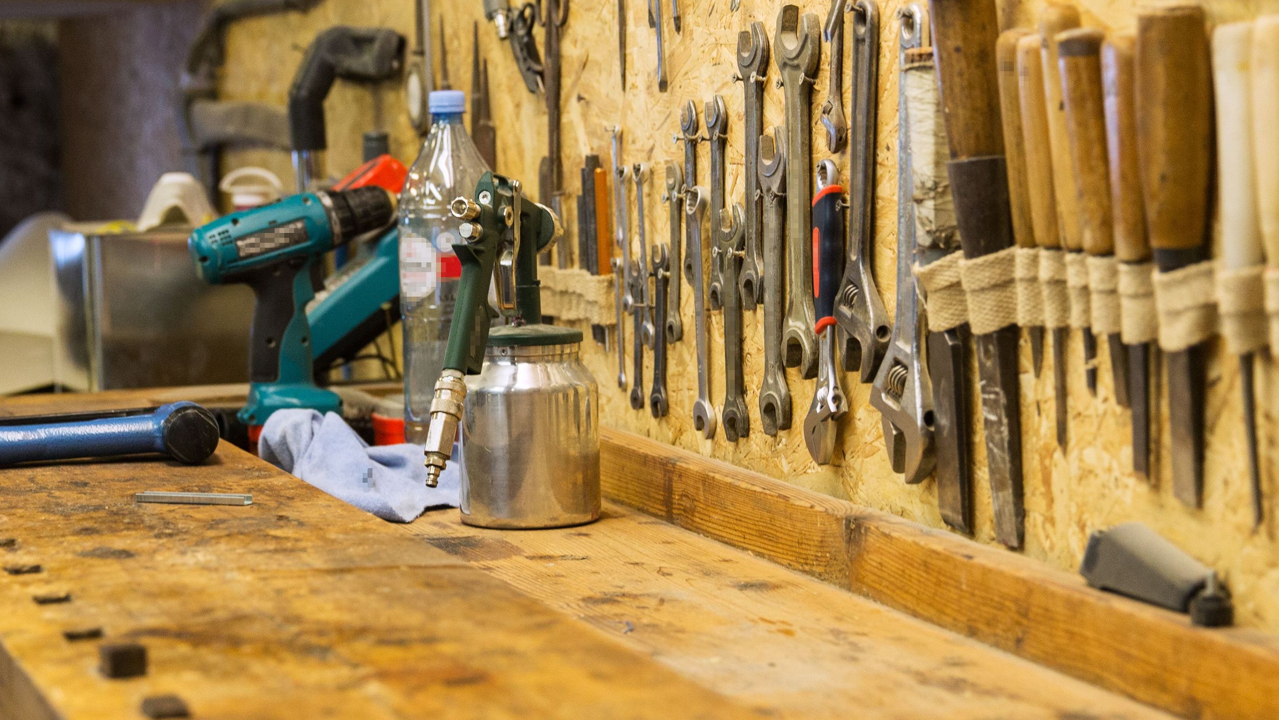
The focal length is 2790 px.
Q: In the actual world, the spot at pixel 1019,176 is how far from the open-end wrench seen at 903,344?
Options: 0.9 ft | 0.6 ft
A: 0.6 ft
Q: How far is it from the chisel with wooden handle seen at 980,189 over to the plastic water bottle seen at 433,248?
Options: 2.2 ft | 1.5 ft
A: 2.2 ft
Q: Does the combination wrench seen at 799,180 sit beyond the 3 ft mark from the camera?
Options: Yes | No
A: Yes
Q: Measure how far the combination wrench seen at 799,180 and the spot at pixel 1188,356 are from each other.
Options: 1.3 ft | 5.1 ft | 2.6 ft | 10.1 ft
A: 1.3 ft
